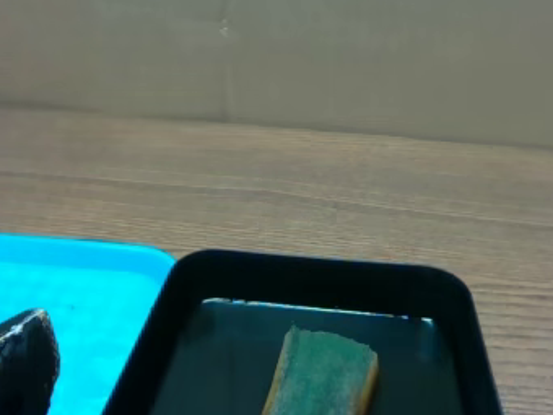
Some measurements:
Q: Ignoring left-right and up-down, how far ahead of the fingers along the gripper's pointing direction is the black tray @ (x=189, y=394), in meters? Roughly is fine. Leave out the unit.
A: 0.14
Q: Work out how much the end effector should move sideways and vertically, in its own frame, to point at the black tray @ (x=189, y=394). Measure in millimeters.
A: 66 left, then 177 down
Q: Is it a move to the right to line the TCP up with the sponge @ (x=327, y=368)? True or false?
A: true
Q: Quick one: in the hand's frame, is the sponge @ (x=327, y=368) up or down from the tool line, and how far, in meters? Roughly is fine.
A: 0.15 down
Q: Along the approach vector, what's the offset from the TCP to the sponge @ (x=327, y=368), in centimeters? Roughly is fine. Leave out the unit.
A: 13
